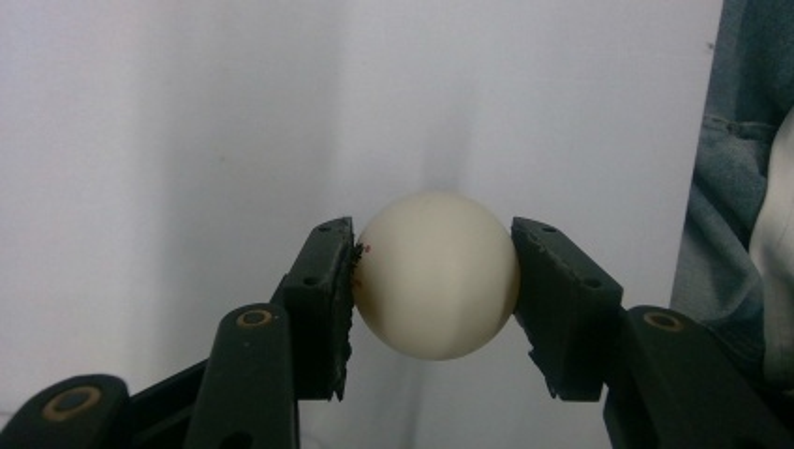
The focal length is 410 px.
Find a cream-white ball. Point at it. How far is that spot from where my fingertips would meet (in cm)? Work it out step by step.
Where the fingertips would meet: at (431, 251), depth ≈ 11.4 cm
Cream-white ball: at (435, 275), depth ≈ 7.4 cm
Forward = object depth − fingertip depth = 7.4 − 11.4 = -4.0 cm
Right of the fingertips ≈ -0.3 cm
Down from the fingertips ≈ 0.2 cm
Distance = √(forward² + right² + down²) = √((-4.0)² + (-0.3)² + 0.2²) = 4.0 cm
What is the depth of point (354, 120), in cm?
14.9
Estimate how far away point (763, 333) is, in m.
0.240
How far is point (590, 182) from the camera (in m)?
0.149
